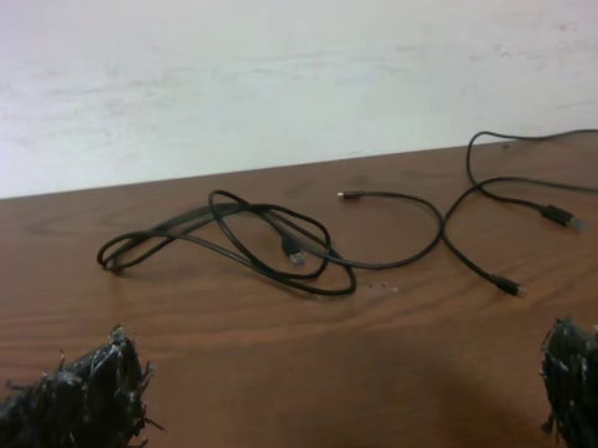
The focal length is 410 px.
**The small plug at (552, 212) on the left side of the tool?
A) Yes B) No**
B

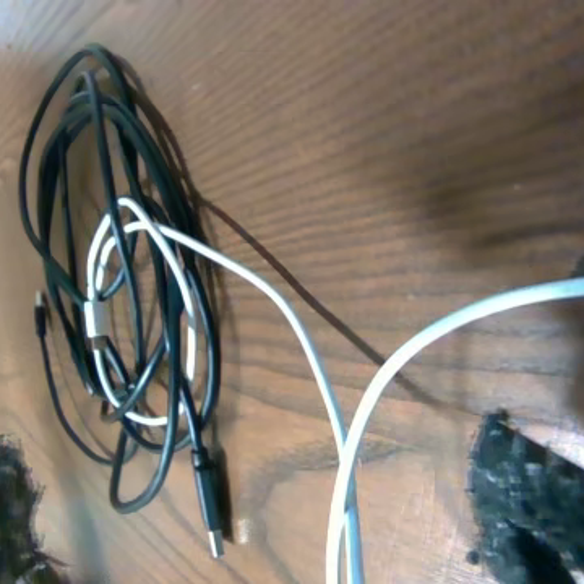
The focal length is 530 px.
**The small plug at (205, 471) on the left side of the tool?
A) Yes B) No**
A

